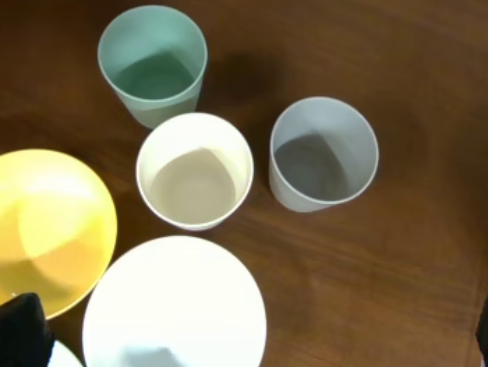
- Is the cup at (151,48) located on the left relative to the gripper in this image?
- yep
- how far ahead of the gripper tips is the cup at (151,48) along its axis
- 29.9 cm
